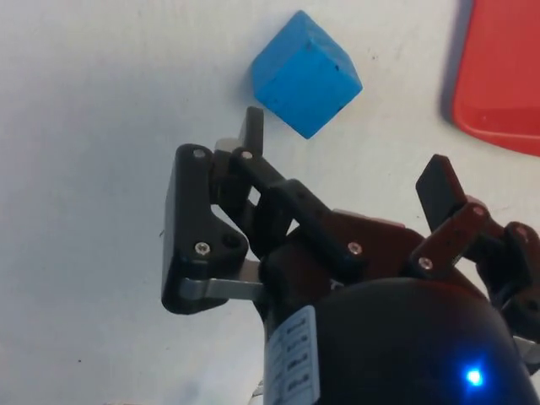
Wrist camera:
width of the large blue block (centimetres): 6.9
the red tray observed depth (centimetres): 37.2
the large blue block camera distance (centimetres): 31.7
